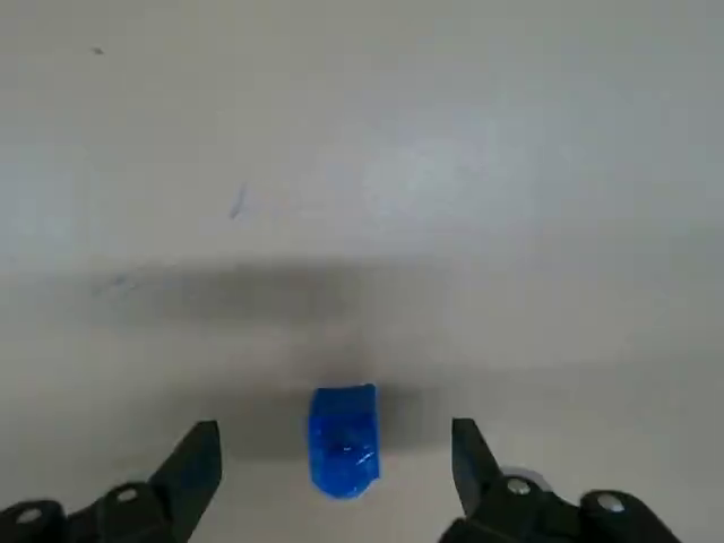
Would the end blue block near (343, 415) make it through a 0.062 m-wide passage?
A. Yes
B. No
A.
